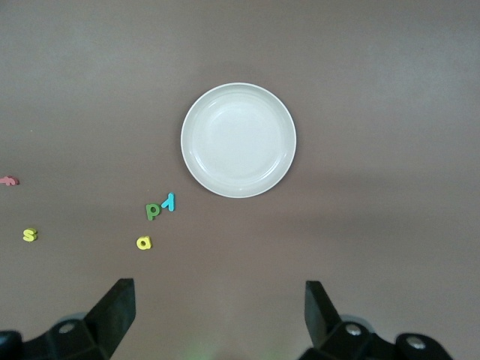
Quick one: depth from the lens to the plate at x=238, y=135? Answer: approximately 0.517 metres
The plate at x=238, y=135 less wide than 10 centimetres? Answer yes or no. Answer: no
